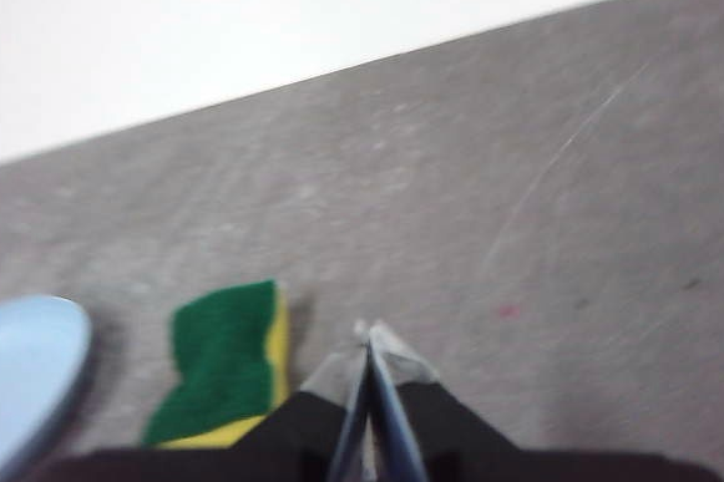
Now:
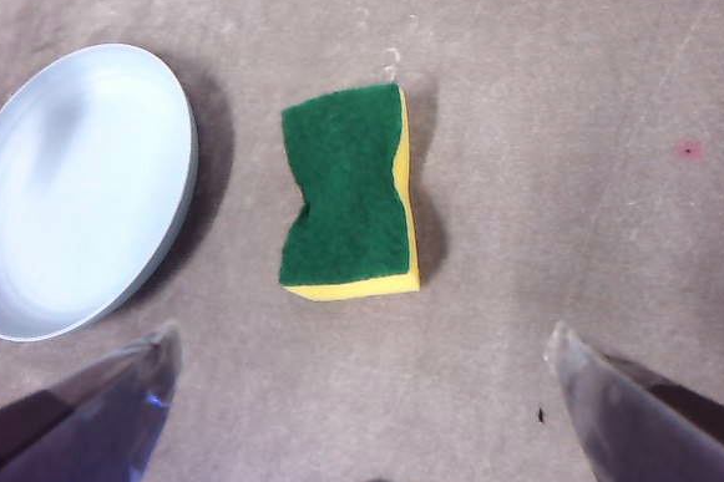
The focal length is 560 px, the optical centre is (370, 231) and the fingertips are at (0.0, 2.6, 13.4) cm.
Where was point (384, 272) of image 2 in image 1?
[244, 411]
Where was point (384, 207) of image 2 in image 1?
[255, 367]
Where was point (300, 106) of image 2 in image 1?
[191, 305]
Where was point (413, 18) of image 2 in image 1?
[296, 262]
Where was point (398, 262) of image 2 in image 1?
[260, 400]
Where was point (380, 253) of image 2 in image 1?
[244, 396]
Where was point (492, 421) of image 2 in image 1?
out of view
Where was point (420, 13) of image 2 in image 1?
[302, 259]
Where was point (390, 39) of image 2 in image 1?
[277, 277]
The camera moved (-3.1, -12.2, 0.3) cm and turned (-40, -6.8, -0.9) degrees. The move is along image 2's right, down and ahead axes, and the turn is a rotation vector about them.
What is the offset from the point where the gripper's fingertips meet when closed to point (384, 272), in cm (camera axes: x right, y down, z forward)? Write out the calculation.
Same point in image 1: (244, 411)
Lens distortion: small
Corrected for the turn = (244, 411) rotated by (40, 6.8, 0.9) degrees = (313, 1)
Shift in y = 1 - 272 = -271 px
Pixels from centre = 1 - 231 = -230 px
Depth = (focal length × move down - pixels from centre × move ahead) / shift = (560 × (-12.2) - (-230) × 0.3) / (-271) = (-6832 - (-69)) / (-271) = -6763 / (-271) = 25.0 cm
Right of the camera = (x - centre x) × depth / focal length = (384 - 370) × 25.0 / 560 = 0.6 cm
Down from the camera = (y - centre y) × depth / focal length = (272 - 231) × 25.0 / 560 = 1.8 cm
Offset = (right, down, depth) - fingertips = (0.6, 1.8, 25.0) - (0.0, 2.6, 13.4) = (0.6, -0.8, 11.6) cm
Between the fingers? no
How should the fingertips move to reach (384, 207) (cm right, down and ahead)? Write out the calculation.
Same point in image 1: (255, 367)
Lens distortion: small
Corrected for the turn = (255, 367) rotated by (40, 6.8, 0.9) degrees = (320, -47)
Shift in y = -47 - 207 = -254 px
Pixels from centre = -47 - 231 = -278 px
Depth = (focal length × move down - pixels from centre × move ahead) / shift = (560 × (-12.2) - (-278) × 0.3) / (-254) = (-6832 - (-83.4)) / (-254) = -6748.6 / (-254) = 26.6 cm
Right of the camera = (x - centre x) × depth / focal length = (384 - 370) × 26.6 / 560 = 0.7 cm
Down from the camera = (y - centre y) × depth / focal length = (207 - 231) × 26.6 / 560 = -1.1 cm
Offset = (right, down, depth) - fingertips = (0.7, -1.1, 26.6) - (0.0, 2.6, 13.4) = (0.7, -3.7, 13.2) cm
Between the fingers? no
